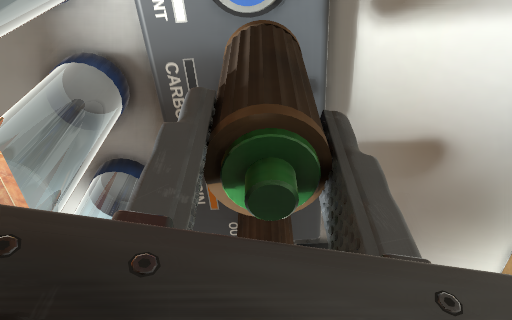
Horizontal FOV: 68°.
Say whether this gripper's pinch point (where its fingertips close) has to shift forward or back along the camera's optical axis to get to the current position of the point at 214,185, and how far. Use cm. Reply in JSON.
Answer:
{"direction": "back", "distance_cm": 2.4}

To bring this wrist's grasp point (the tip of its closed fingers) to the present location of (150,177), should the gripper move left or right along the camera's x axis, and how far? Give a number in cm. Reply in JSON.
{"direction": "left", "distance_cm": 3.0}

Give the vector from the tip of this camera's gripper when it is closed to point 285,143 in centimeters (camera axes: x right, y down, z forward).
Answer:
(0.5, 1.0, -3.9)

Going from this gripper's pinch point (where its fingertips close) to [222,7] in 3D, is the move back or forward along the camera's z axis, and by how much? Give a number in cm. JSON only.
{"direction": "forward", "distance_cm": 9.6}

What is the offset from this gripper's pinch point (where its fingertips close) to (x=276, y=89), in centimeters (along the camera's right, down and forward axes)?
(0.3, -0.8, -2.4)

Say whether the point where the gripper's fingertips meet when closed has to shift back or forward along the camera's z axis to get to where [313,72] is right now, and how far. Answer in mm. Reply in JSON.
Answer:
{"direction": "forward", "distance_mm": 125}

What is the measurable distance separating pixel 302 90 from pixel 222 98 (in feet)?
0.096

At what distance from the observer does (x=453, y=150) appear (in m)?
0.352

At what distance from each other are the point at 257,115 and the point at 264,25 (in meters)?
0.093

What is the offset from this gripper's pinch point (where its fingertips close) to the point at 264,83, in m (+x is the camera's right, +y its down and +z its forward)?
(-0.001, -0.011, -0.022)

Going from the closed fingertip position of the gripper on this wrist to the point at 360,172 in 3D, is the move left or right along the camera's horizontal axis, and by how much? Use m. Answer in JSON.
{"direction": "right", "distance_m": 0.028}

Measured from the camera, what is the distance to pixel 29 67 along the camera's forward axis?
307 millimetres

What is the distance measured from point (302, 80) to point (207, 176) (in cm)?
5.4

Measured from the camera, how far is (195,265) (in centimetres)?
6.0

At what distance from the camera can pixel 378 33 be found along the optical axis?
0.291 meters

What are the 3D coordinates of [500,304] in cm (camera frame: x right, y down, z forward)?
(4.2, 2.5, 6.6)

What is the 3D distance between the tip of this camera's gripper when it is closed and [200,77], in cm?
14.3

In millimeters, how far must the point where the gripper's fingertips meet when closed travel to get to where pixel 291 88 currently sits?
24

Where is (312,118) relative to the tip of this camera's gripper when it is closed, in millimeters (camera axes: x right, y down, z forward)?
(15, 2, -26)

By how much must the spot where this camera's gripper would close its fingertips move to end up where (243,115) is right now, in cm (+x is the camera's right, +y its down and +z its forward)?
(-0.7, 0.2, -3.8)
